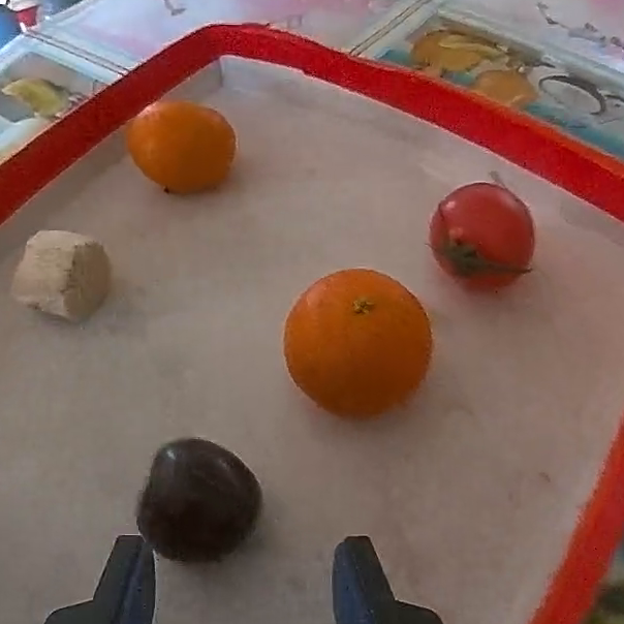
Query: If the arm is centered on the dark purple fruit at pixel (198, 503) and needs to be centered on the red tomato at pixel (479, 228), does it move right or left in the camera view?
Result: right
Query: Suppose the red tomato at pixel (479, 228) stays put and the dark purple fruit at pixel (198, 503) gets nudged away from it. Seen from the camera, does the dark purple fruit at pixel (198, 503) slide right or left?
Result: left
